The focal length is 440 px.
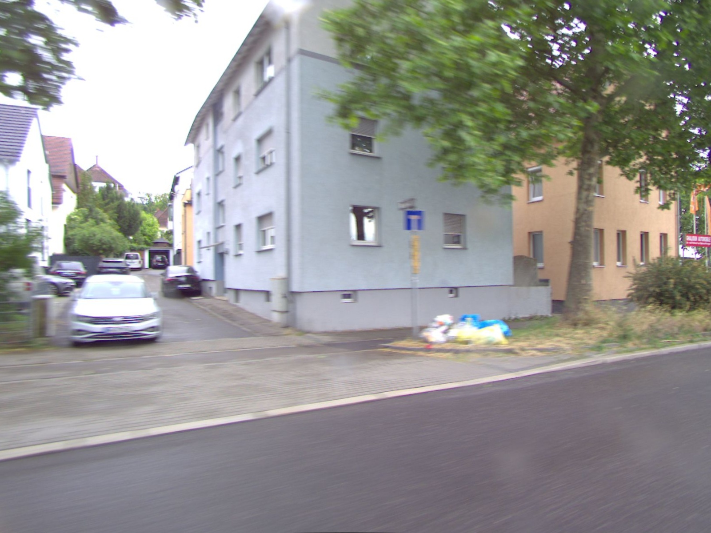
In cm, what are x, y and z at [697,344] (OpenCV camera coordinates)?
(735, 161, 951)

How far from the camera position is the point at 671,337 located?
9548 millimetres

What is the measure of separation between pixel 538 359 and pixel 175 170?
3688cm

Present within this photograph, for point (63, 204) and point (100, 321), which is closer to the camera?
point (100, 321)

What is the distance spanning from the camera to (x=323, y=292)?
12.6 meters

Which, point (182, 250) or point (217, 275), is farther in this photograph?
point (182, 250)

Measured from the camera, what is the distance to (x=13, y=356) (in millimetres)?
7995

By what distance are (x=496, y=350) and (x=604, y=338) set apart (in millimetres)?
2348

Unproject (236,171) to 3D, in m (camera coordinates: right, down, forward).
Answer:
(-4.74, -3.65, 17.43)

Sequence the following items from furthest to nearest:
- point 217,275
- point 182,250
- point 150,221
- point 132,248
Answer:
point 150,221 > point 132,248 > point 182,250 > point 217,275

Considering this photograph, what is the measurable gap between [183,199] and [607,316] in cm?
3035

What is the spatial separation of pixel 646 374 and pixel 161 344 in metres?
9.17

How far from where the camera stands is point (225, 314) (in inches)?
599

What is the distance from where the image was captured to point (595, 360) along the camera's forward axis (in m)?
7.49

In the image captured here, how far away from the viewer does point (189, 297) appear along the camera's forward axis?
19.5 meters

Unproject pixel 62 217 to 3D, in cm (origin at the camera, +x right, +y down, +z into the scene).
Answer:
(-2464, -398, 3655)

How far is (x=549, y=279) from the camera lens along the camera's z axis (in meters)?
19.9

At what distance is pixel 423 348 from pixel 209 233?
1502 cm

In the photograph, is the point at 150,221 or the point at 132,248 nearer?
the point at 132,248

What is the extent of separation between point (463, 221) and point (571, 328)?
21.9ft

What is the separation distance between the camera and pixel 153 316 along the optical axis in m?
10.2

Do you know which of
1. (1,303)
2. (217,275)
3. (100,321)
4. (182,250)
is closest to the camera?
(100,321)

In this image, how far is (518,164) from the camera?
8.43m
